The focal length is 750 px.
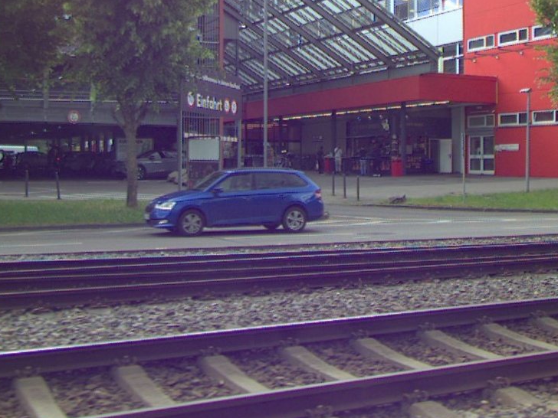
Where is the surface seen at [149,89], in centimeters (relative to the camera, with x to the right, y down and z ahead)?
(-384, -340, 2207)

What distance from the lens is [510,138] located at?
143ft

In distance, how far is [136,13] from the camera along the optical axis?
21.9 m

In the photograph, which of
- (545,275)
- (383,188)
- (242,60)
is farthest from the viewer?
(242,60)

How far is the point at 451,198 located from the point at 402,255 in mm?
18516

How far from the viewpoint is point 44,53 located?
23.4m

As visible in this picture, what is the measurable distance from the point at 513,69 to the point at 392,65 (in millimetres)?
6809

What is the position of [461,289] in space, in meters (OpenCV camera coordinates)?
(1.90, 0.80, 8.09)

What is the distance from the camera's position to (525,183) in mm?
32750

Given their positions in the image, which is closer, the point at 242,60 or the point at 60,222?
the point at 60,222

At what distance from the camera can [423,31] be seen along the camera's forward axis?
4973 centimetres

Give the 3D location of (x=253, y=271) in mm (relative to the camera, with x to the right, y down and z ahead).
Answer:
(-289, 650, 8391)

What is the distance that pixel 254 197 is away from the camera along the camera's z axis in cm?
1717

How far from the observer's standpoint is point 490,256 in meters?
10.1

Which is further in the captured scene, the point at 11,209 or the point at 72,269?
the point at 11,209

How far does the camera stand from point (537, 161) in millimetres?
42000

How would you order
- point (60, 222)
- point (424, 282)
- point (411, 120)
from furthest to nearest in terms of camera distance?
1. point (411, 120)
2. point (60, 222)
3. point (424, 282)

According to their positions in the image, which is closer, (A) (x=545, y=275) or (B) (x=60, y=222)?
(A) (x=545, y=275)

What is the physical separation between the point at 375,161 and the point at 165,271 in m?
37.8

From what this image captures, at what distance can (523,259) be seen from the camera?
10.3m

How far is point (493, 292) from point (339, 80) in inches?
1626

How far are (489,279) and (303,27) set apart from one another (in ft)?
127

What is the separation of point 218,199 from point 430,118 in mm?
32867
